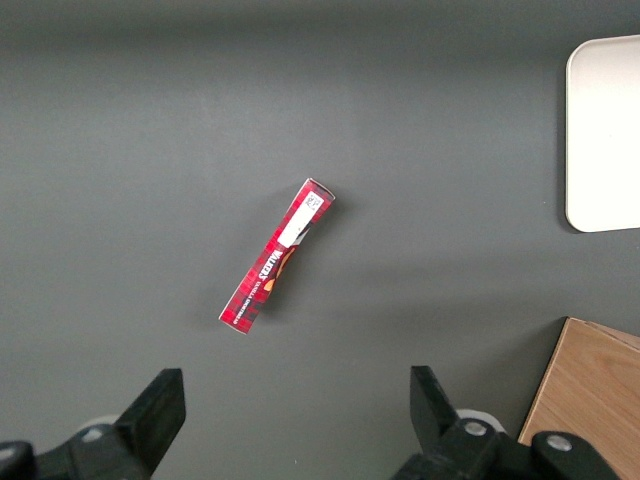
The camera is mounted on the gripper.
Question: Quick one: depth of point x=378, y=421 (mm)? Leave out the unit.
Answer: 613

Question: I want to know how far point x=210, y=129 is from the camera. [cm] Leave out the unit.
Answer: 53.6

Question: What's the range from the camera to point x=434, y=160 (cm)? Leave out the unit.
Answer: 54.6

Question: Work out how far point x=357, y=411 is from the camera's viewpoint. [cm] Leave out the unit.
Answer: 60.9

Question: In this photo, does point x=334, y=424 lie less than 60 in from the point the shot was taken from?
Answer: Yes.

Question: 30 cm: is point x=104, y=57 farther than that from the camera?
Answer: Yes.

